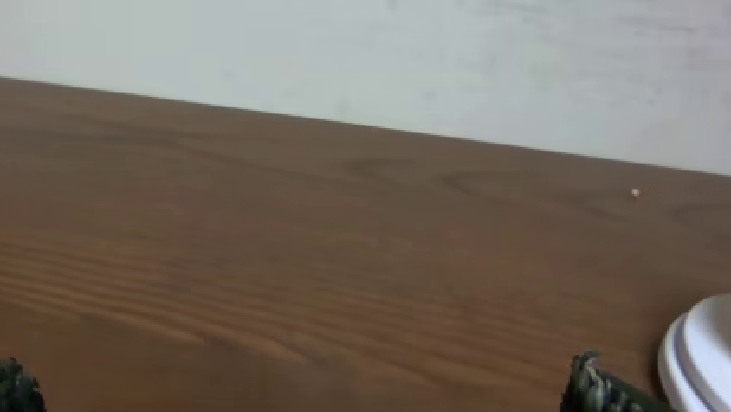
From the camera's point of view, which is nearer: point <350, 345> or point <451, 224>? -> Point <350, 345>
distance camera point <359, 317> -> 14 in
Using depth, how far is point <32, 193> from point <624, 220>? -> 19 in
